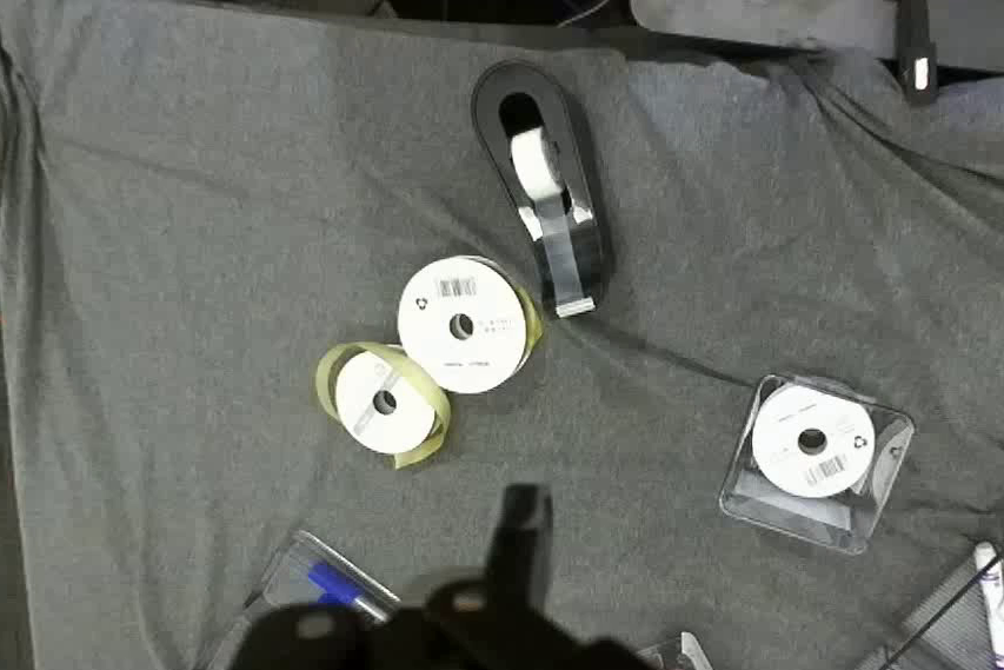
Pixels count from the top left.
the black tape dispenser length (centimetres): 15.8
width (the black tape dispenser) (centimetres): 5.4
